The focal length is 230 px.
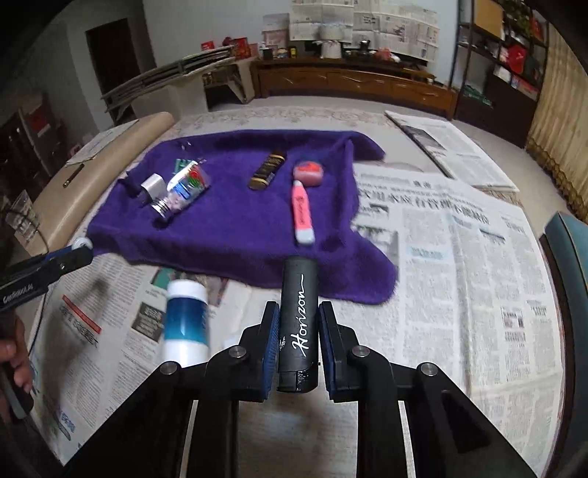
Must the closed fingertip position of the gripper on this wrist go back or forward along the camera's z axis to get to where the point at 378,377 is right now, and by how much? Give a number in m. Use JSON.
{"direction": "back", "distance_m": 0.069}

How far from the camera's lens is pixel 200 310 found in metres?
0.147

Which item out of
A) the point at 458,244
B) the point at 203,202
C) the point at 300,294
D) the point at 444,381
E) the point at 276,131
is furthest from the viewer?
the point at 276,131

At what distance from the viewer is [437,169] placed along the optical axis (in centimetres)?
28.4

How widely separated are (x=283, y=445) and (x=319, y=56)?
215.9 centimetres

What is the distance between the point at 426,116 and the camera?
1.433m

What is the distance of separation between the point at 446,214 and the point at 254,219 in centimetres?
21.7

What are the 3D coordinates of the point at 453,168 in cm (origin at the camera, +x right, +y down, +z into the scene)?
(24.2, -12.8, 27.6)

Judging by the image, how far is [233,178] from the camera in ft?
0.901

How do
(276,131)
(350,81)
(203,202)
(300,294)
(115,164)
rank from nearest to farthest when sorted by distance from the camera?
(300,294), (203,202), (276,131), (115,164), (350,81)

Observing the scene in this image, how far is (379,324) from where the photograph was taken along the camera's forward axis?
0.165 m

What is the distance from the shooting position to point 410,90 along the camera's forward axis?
137.5 cm

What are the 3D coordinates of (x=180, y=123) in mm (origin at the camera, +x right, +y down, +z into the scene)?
(-312, -340, 473)

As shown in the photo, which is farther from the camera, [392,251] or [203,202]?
[203,202]

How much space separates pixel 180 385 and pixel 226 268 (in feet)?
0.435

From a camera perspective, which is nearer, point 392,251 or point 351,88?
point 392,251

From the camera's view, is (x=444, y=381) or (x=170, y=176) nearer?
(x=444, y=381)

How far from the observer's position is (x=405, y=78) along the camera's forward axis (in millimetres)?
1326

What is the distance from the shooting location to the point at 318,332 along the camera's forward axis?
0.342 feet

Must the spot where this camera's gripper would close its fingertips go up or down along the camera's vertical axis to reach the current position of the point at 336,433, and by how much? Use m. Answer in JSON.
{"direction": "down", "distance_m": 0.091}

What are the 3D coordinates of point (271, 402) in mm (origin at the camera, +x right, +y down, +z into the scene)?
(-19, 108, 135)

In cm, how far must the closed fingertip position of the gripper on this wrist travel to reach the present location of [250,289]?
7.3

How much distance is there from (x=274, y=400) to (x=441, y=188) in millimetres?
297

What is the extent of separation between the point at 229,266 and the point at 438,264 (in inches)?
7.63

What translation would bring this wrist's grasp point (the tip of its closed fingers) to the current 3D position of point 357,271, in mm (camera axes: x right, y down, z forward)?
(44, -21, 42)

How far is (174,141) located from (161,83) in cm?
115.3

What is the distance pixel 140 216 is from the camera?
0.831 feet
